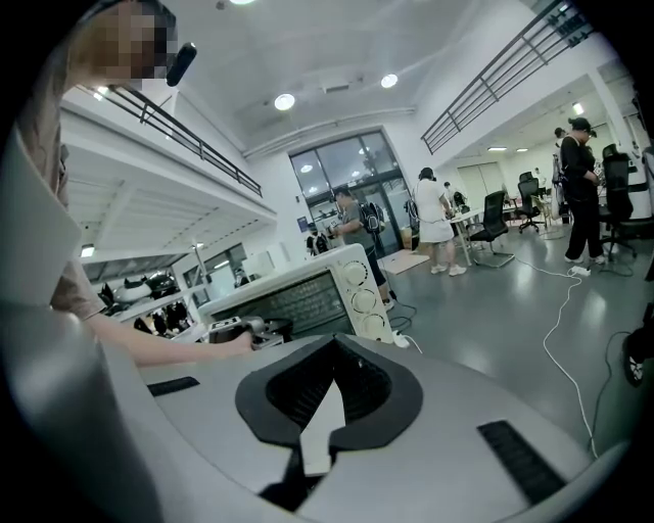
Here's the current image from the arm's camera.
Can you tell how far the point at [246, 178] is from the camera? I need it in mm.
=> Maybe 3434 millimeters.
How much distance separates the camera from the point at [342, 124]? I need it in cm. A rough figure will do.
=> 384 centimeters or so.
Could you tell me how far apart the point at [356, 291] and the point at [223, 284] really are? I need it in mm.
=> About 5194 millimeters, straight-line.
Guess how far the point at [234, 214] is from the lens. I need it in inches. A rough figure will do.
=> It's roughly 113 inches from the lens.
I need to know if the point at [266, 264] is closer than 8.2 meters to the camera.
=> yes
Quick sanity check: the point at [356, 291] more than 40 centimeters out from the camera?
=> no
